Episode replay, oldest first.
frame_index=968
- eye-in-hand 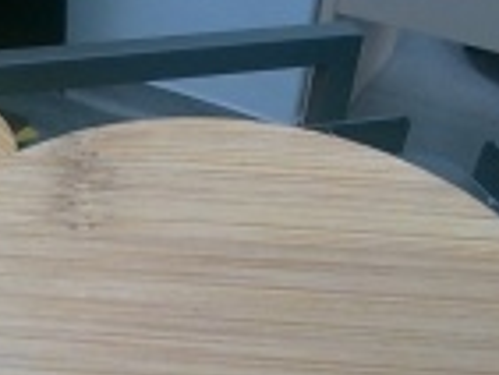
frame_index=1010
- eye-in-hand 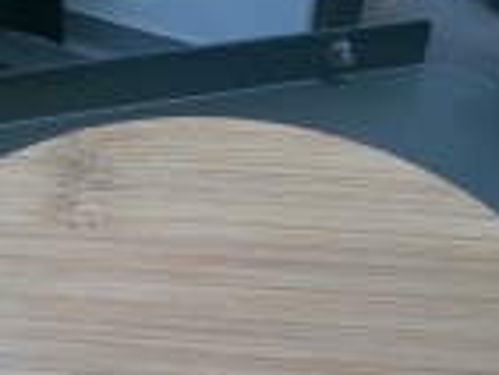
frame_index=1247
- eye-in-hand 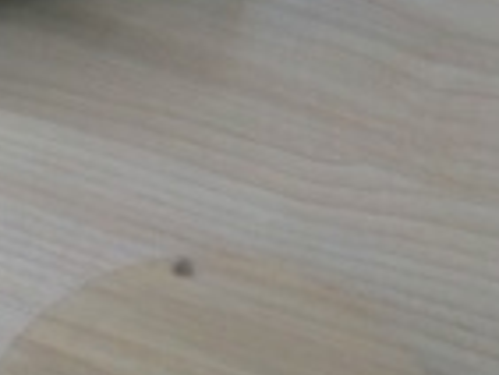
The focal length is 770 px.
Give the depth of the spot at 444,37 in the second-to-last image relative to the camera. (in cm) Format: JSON {"result_cm": 197.9}
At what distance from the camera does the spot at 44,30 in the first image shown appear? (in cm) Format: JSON {"result_cm": 152.0}
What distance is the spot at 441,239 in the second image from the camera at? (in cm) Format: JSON {"result_cm": 8.6}
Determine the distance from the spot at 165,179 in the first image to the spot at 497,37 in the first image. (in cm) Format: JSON {"result_cm": 145.1}
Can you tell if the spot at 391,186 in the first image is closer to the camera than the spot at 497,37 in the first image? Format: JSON {"result": true}
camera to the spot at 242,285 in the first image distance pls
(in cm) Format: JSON {"result_cm": 7.7}
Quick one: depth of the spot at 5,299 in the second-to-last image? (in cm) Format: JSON {"result_cm": 7.2}
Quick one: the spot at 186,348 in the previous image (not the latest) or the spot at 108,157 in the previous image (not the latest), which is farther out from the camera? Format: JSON {"result": "spot at 108,157 in the previous image (not the latest)"}
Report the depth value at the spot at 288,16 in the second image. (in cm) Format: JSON {"result_cm": 151.7}
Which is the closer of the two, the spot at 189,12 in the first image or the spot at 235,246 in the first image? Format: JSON {"result": "spot at 235,246 in the first image"}
